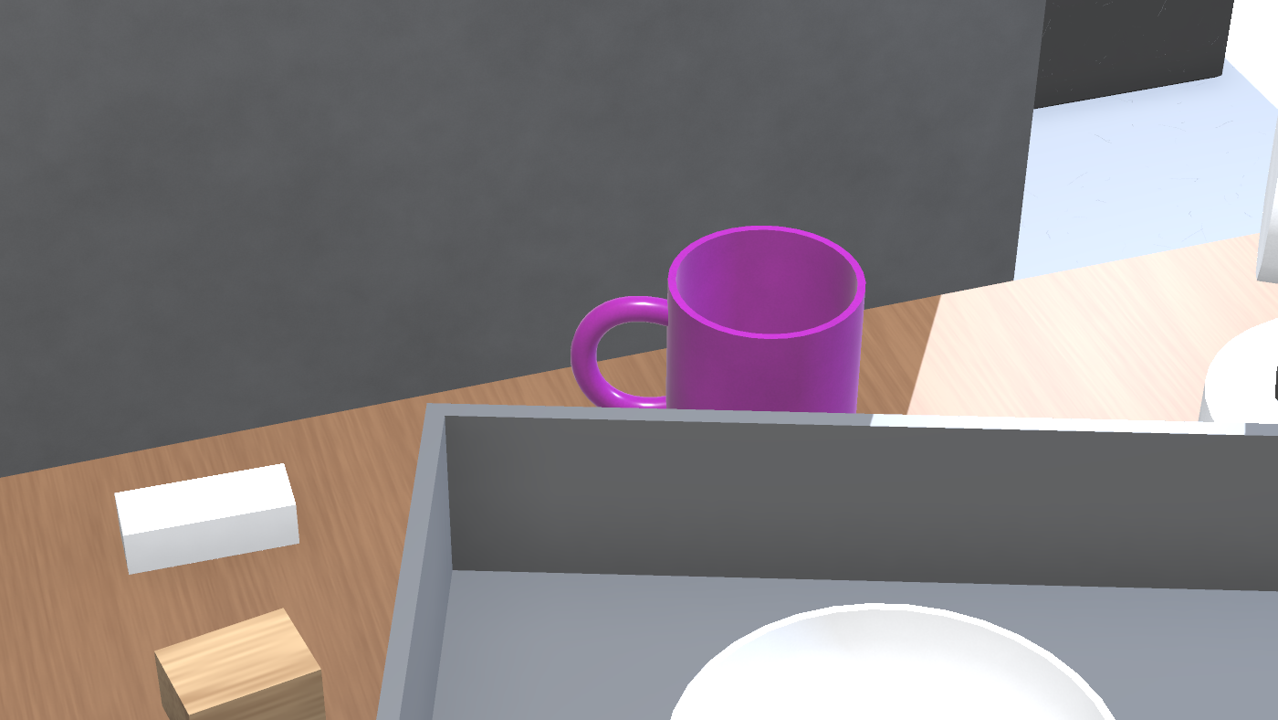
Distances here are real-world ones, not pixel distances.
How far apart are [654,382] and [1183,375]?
0.216 metres

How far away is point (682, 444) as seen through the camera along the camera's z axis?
89.3cm

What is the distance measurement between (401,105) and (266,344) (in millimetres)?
161

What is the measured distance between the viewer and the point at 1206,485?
0.897 meters

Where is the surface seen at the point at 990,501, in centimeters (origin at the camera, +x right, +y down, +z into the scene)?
(12.5, 5.0, 90.5)

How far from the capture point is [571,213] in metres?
1.418

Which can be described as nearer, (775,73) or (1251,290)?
(1251,290)

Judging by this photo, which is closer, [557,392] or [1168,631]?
[1168,631]

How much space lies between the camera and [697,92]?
4.586 feet

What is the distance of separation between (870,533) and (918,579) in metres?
0.029

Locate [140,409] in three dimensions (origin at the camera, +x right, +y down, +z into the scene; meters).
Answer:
(-0.275, 0.027, 1.400)

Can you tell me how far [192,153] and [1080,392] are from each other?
51.8 centimetres

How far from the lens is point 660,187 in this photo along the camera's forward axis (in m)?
1.427

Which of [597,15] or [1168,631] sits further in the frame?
[597,15]

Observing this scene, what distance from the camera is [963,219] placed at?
4.964ft

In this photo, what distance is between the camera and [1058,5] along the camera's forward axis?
2.643m

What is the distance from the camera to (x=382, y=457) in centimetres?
98.9

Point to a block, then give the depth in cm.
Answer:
[242,673], 85.5 cm
